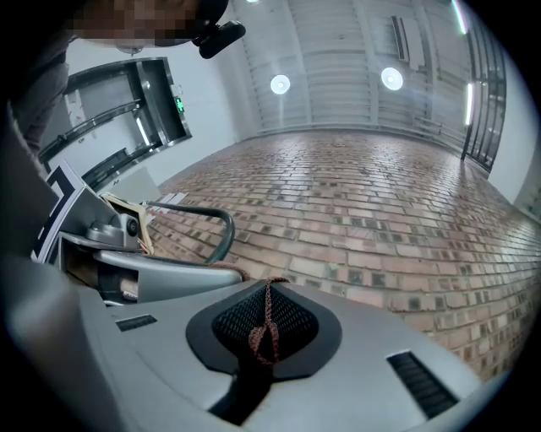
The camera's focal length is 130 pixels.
Query: What's farther from the viewpoint: the point at x=270, y=158 or the point at x=188, y=159?
Result: the point at x=188, y=159
Query: What's farther from the viewpoint: the point at x=216, y=143 or the point at x=319, y=279?
Result: the point at x=216, y=143
Query: What's farther from the viewpoint: the point at x=257, y=118 or the point at x=204, y=226?
Result: the point at x=257, y=118
Query: Could you estimate how far the point at x=341, y=234 is from the camera?
Result: around 0.44 meters
Query: Could you work out the distance between the point at x=188, y=159 and the point at x=216, y=143?
Result: around 0.90 meters
Query: what is distance between the point at x=204, y=226 and the point at x=270, y=158
Result: around 1.06 meters
